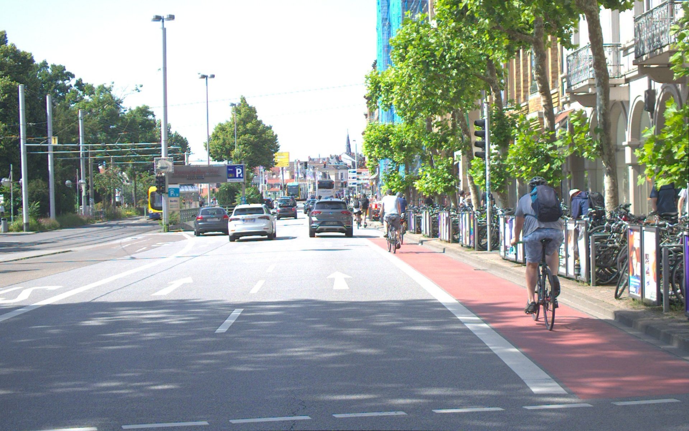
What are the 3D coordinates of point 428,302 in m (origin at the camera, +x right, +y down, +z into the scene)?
(1.21, 1.27, 17.32)

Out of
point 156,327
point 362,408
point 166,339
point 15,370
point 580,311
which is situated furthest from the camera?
point 580,311

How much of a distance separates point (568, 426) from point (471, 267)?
1842cm

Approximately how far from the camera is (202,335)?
531 inches

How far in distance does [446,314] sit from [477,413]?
6974 mm

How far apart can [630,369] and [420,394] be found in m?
2.29

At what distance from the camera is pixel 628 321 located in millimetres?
14398

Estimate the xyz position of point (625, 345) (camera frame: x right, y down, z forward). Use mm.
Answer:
(2839, 1335, 12334)

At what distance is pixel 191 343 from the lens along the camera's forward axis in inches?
504

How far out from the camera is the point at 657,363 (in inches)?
433

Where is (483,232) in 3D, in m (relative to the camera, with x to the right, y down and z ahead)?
(3.73, 0.56, 32.55)

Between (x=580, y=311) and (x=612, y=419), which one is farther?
(x=580, y=311)

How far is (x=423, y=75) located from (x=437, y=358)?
1171 inches

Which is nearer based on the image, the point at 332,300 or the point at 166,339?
the point at 166,339

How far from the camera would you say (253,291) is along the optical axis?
782 inches

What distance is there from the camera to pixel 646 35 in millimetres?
32966

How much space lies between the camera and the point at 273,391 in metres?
9.48

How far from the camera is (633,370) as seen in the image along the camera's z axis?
34.7 ft

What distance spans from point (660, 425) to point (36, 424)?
4.11 m

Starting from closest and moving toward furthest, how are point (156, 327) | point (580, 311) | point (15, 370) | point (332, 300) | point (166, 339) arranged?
1. point (15, 370)
2. point (166, 339)
3. point (156, 327)
4. point (580, 311)
5. point (332, 300)

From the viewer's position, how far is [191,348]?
12.4m

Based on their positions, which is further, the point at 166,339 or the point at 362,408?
the point at 166,339

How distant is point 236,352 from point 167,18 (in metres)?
63.3
